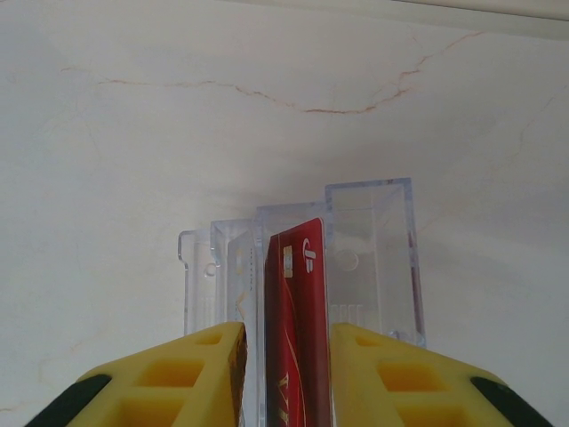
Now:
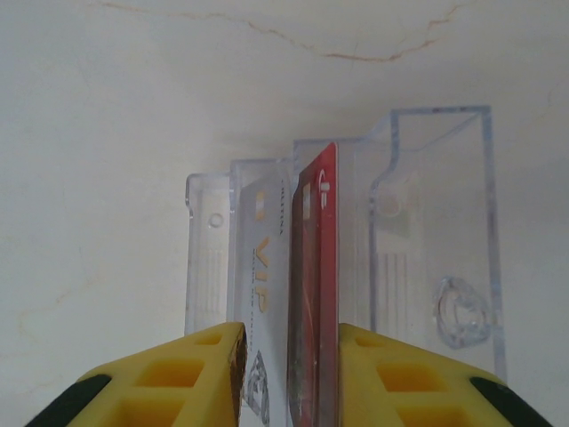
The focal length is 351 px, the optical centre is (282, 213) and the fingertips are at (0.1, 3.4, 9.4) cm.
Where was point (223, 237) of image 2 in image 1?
[217, 285]
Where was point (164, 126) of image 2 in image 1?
[162, 185]
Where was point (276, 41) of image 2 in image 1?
[260, 101]
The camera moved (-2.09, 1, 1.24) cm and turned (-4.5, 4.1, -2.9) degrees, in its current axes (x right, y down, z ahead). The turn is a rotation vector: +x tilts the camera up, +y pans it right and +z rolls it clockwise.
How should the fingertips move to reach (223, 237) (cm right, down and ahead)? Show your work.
Same point in image 1: (217, 285)
Lens distortion: small
With the camera's turn undone = (217, 285) rotated by (4.5, -4.1, 2.9) degrees = (189, 254)
Parallax in x = 189 − 223 = -34 px
Pixels from centre = 189 − 282 = -93 px
Depth = (focal length × move right − pixels from centre × move ahead) ÷ parallax = (351 × (-2.09) − (-93) × 1.24) ÷ (-34) = (-733.59 − (-115.32)) ÷ (-34) = -618.27 ÷ (-34) = 18.2 cm
Right of the camera = (x − centre x) × depth ÷ focal length = (223 − 282) × 18.2 ÷ 351 = -3.1 cm
Down from the camera = (y − centre y) × depth ÷ focal length = (237 − 213) × 18.2 ÷ 351 = 1.2 cm
Offset = (right, down, depth) − fingertips = (-3.1, 1.2, 18.2) − (0.1, 3.4, 9.4) = (-3.2, -2.2, 8.8) cm
Between the fingers? no
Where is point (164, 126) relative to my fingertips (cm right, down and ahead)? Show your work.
Same point in image 1: (162, 185)
Lens distortion: small
With the camera's turn undone = (162, 185) rotated by (4.5, -4.1, 2.9) degrees = (134, 149)
Parallax in x = 134 − 164 = -30 px
Pixels from centre = 134 − 282 = -148 px
Depth = (focal length × move right − pixels from centre × move ahead) ÷ parallax = (351 × (-2.09) − (-148) × 1.24) ÷ (-30) = (-733.59 − (-183.52)) ÷ (-30) = -550.07 ÷ (-30) = 18.3 cm
Right of the camera = (x − centre x) × depth ÷ focal length = (164 − 282) × 18.3 ÷ 351 = -6.2 cm
Down from the camera = (y − centre y) × depth ÷ focal length = (126 − 213) × 18.3 ÷ 351 = -4.5 cm
Offset = (right, down, depth) − fingertips = (-6.2, -4.5, 18.3) − (0.1, 3.4, 9.4) = (-6.3, -7.9, 8.9) cm
Between the fingers? no
